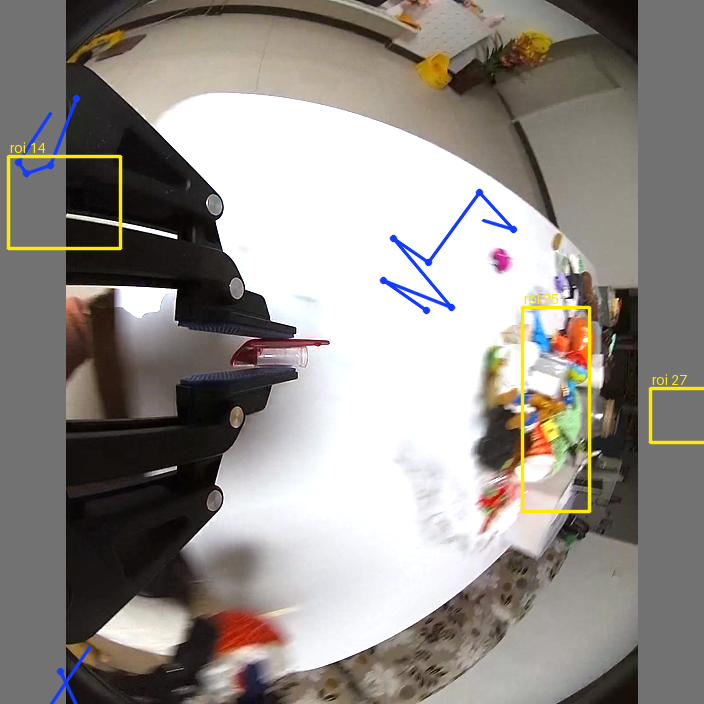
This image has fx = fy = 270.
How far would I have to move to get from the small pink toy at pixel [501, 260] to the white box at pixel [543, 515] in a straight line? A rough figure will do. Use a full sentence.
The Euclidean distance from the small pink toy at pixel [501, 260] to the white box at pixel [543, 515] measures 0.45 meters.
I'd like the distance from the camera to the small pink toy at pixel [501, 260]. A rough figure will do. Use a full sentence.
The camera sees the small pink toy at pixel [501, 260] at a depth of 0.31 meters.
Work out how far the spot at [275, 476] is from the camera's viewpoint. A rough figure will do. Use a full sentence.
The z-distance from the camera to the spot at [275, 476] is 0.19 meters.
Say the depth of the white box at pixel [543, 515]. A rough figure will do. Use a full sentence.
The white box at pixel [543, 515] appears at a camera distance of 0.34 meters.
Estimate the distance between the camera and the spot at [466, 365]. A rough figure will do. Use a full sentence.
The range from the camera to the spot at [466, 365] is 0.30 meters.
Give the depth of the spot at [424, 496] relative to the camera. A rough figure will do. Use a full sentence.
The photo places the spot at [424, 496] at a depth of 0.28 meters.
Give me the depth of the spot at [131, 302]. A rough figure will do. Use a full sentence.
The distance from the camera to the spot at [131, 302] is 0.14 meters.
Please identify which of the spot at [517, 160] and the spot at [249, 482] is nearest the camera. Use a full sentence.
For the spot at [517, 160] versus the spot at [249, 482], closer to the camera is the spot at [249, 482].
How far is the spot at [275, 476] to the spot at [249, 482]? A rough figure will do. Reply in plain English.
Straight-line distance, the spot at [275, 476] to the spot at [249, 482]: 0.02 meters.
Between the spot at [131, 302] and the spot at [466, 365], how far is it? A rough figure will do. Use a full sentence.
As the crow flies, the spot at [466, 365] to the spot at [131, 302] is 0.33 meters.
